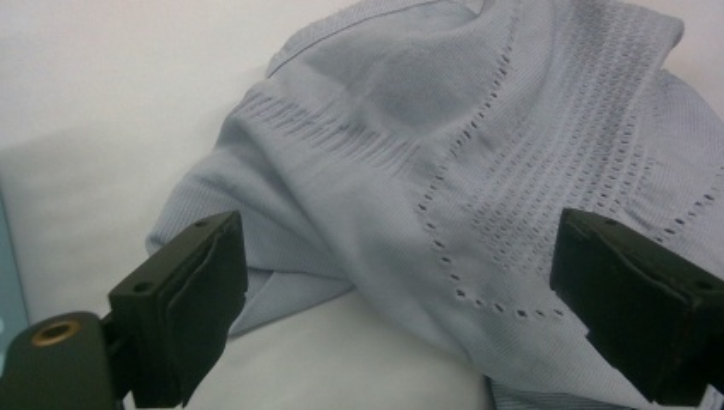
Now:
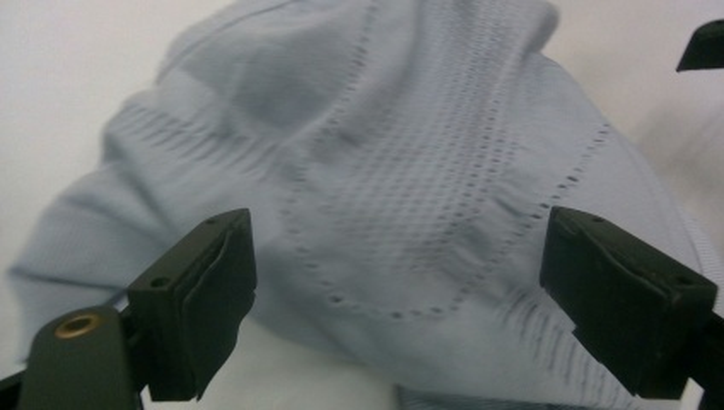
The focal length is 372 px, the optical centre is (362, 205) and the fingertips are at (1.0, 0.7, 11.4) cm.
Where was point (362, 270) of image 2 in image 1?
[492, 268]
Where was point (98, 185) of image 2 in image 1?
[224, 167]
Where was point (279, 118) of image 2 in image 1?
[412, 117]
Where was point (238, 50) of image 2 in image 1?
[376, 50]
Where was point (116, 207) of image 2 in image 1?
[244, 189]
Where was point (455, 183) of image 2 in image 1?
[585, 192]
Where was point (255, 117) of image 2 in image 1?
[388, 114]
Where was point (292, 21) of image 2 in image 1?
[422, 25]
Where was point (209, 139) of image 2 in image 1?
[339, 131]
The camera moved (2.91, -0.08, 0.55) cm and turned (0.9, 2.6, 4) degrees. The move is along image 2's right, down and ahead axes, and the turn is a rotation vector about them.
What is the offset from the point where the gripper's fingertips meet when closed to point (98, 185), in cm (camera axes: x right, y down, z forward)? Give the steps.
Same point in image 1: (224, 167)
Lens distortion: small
Without the rotation = (224, 167) rotated by (-0.9, -2.6, -4) degrees = (202, 183)
Shift in x = 202 − 98 = 104 px
Pixels from centre = 202 − 362 = -160 px
Depth = (focal length × move right − pixels from centre × move ahead) ÷ shift = (372 × 2.91 − (-160) × 0.55) ÷ 104 = (1082.52 − (-88)) ÷ 104 = 1170.52 ÷ 104 = 11.3 cm
Right of the camera = (x − centre x) × depth ÷ focal length = (98 − 362) × 11.3 ÷ 372 = -8.0 cm
Down from the camera = (y − centre y) × depth ÷ focal length = (185 − 205) × 11.3 ÷ 372 = -0.6 cm
From the fingertips = (right, down, depth) − fingertips = (-8.0, -0.6, 11.3) − (1.0, 0.7, 11.4) = (-9.0, -1.3, -0.1) cm
If I closed now, would that point be between the fingertips? no
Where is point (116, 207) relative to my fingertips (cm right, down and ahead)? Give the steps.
Same point in image 1: (244, 189)
Lens distortion: small
Without the rotation = (244, 189) rotated by (-0.9, -2.6, -4) degrees = (225, 204)
Shift in x = 225 − 116 = 109 px
Pixels from centre = 225 − 362 = -137 px
Depth = (focal length × move right − pixels from centre × move ahead) ÷ shift = (372 × 2.91 − (-137) × 0.55) ÷ 109 = (1082.52 − (-75.35)) ÷ 109 = 1157.87 ÷ 109 = 10.6 cm
Right of the camera = (x − centre x) × depth ÷ focal length = (116 − 362) × 10.6 ÷ 372 = -7.0 cm
Down from the camera = (y − centre y) × depth ÷ focal length = (207 − 205) × 10.6 ÷ 372 = 0.1 cm
From the fingertips = (right, down, depth) − fingertips = (-7.0, 0.1, 10.6) − (1.0, 0.7, 11.4) = (-8.0, -0.6, -0.8) cm
If I closed now, would that point be between the fingertips? no
